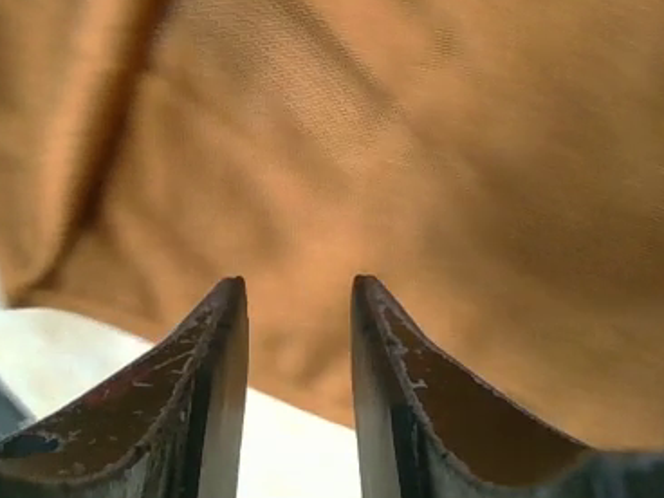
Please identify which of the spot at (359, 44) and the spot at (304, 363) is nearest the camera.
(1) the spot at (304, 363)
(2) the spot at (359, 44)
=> (2) the spot at (359, 44)
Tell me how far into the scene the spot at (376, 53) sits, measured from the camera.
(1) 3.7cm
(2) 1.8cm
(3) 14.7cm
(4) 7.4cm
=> (3) 14.7cm
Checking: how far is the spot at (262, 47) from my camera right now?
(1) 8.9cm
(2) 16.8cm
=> (2) 16.8cm
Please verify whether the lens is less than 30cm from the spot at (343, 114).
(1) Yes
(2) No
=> (1) Yes
